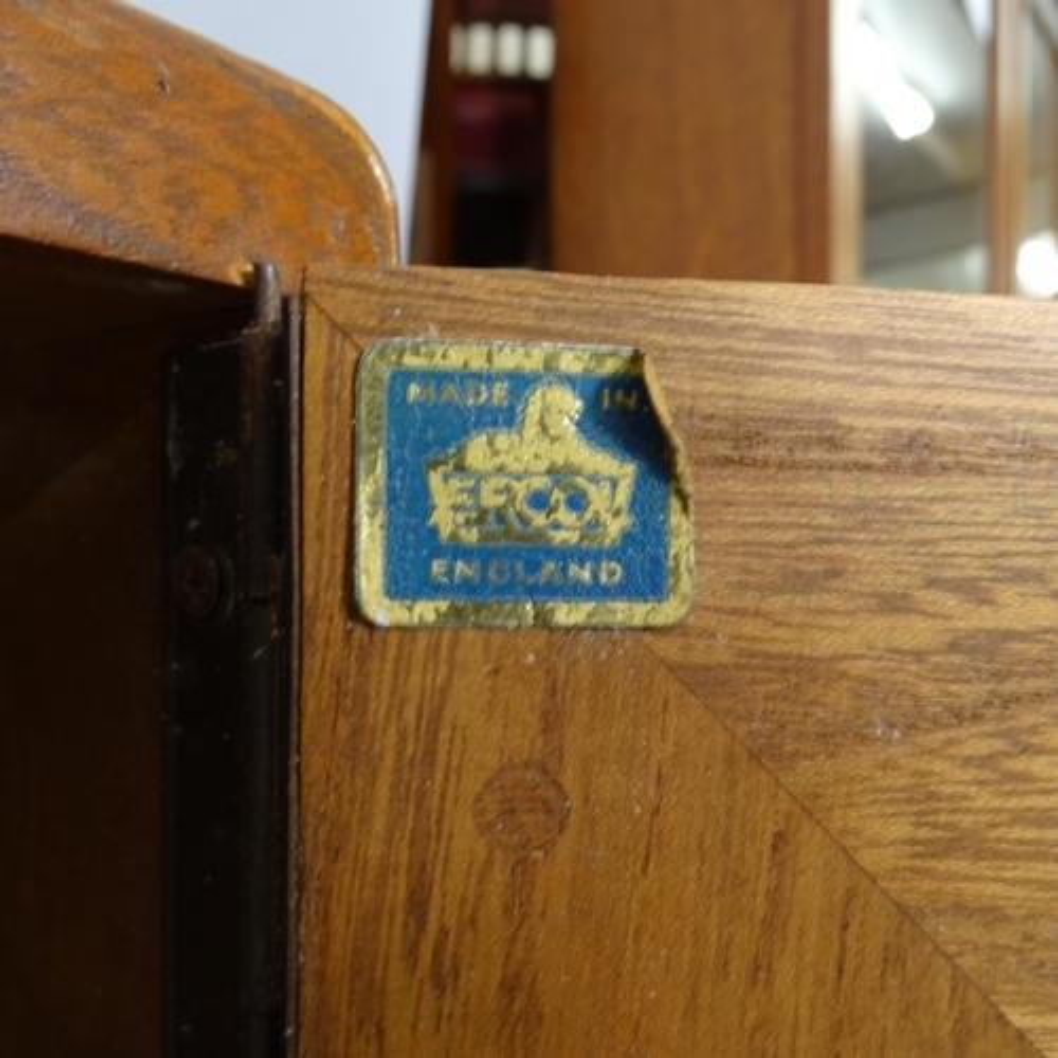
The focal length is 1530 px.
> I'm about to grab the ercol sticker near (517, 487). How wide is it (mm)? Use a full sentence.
The width of the ercol sticker near (517, 487) is 32 mm.
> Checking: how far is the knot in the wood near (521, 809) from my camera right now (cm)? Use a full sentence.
Measured from the camera, the knot in the wood near (521, 809) is 14.1 cm away.
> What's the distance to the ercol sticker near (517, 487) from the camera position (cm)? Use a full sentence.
The ercol sticker near (517, 487) is at a depth of 14.2 cm.
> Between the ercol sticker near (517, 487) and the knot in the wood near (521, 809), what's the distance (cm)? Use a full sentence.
A straight line from the ercol sticker near (517, 487) to the knot in the wood near (521, 809) would be 3.0 cm long.
